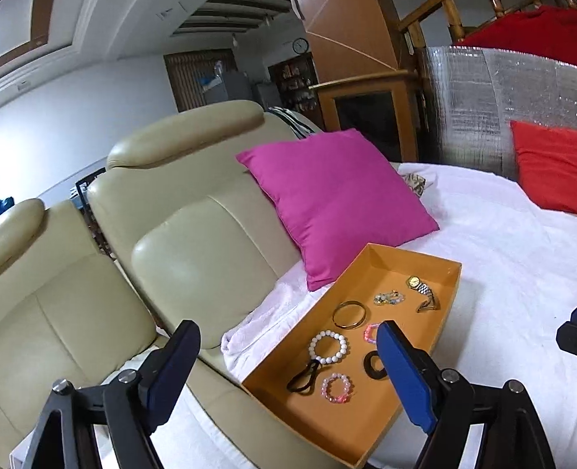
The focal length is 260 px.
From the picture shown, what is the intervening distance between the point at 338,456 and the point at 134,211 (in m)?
0.625

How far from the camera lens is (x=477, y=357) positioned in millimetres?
272

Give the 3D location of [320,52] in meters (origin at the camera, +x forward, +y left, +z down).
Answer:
(0.943, -0.143, -0.825)

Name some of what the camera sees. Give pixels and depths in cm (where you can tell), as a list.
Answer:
- gold bangle [364,315]
- magenta pillow [337,202]: 53.1 cm
- gold watch [421,290]: 42.2 cm
- orange tray [447,301]
- cream leather sofa [203,252]: 51.8 cm
- red cushion [555,168]

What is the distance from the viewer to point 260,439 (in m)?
0.274

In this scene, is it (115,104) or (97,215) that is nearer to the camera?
(97,215)

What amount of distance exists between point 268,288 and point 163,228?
26.7 centimetres

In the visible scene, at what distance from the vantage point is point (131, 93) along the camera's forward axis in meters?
3.119

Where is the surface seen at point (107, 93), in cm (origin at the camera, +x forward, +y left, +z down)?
(281.2, 276.3, -226.7)

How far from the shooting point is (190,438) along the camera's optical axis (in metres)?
0.269

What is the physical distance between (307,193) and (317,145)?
15.3 centimetres

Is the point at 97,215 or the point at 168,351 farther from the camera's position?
the point at 97,215

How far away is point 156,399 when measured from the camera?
66 mm

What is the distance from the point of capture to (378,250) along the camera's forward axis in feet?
1.634

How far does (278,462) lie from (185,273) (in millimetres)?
392

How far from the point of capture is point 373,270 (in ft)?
1.688

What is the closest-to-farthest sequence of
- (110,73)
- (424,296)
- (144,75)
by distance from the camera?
(424,296) → (110,73) → (144,75)

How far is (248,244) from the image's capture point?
555 mm
